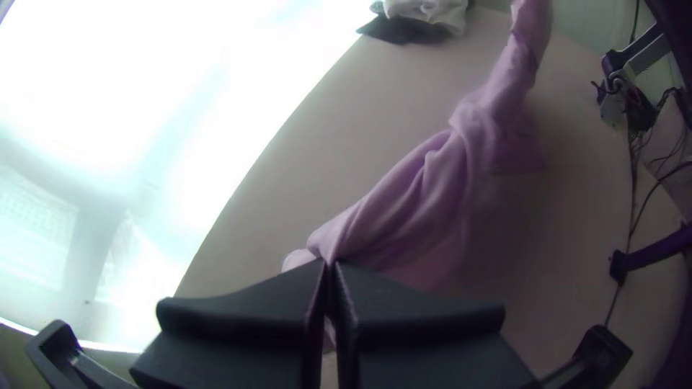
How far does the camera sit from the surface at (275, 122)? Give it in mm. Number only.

569

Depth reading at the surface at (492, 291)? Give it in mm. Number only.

271

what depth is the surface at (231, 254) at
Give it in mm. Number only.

468

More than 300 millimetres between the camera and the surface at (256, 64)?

yes

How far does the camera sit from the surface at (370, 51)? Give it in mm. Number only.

552

